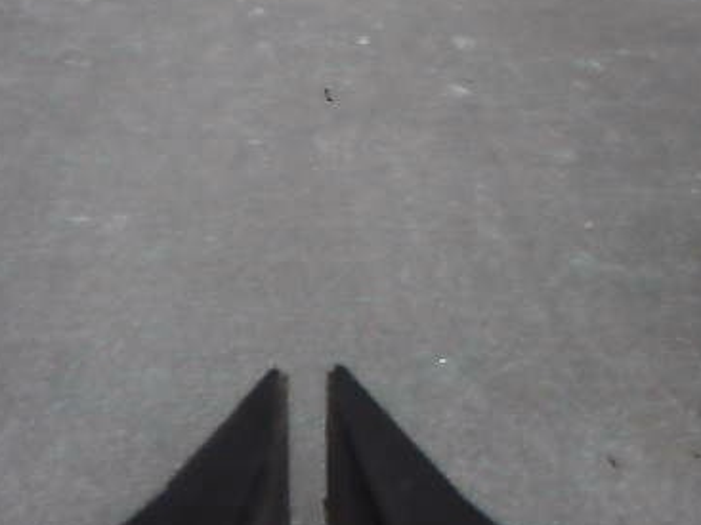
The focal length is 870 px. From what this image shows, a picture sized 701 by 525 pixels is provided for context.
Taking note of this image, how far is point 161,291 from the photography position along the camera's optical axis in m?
0.33

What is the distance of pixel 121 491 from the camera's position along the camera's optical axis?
10.06 inches

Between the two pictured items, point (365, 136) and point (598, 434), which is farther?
point (365, 136)

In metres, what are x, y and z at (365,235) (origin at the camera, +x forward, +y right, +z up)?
(0.369, 0.006, 0.011)

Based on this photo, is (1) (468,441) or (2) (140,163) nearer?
(1) (468,441)

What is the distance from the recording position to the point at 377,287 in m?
0.34

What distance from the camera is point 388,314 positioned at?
12.99 inches

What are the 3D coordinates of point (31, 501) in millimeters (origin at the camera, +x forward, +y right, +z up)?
(250, -91, -68)

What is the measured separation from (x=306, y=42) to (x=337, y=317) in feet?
0.86

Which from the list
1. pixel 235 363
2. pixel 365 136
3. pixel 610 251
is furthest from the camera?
pixel 365 136

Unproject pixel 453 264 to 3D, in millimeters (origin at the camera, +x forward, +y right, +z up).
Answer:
(359, 42, -1)

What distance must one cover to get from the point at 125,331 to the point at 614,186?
244 millimetres

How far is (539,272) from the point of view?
0.36 m

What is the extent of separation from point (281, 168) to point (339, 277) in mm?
85

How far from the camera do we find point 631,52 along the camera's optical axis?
55.9cm

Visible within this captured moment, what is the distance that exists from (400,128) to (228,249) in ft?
0.46

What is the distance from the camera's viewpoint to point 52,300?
31.8cm

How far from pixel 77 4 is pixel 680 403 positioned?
1.436 ft

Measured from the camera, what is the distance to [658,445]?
29.1 centimetres

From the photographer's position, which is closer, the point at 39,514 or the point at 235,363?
the point at 39,514

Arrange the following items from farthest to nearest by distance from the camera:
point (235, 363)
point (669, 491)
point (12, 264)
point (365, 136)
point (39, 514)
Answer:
point (365, 136), point (12, 264), point (235, 363), point (669, 491), point (39, 514)

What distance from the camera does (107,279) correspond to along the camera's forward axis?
12.97 inches

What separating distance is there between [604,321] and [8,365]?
217 millimetres
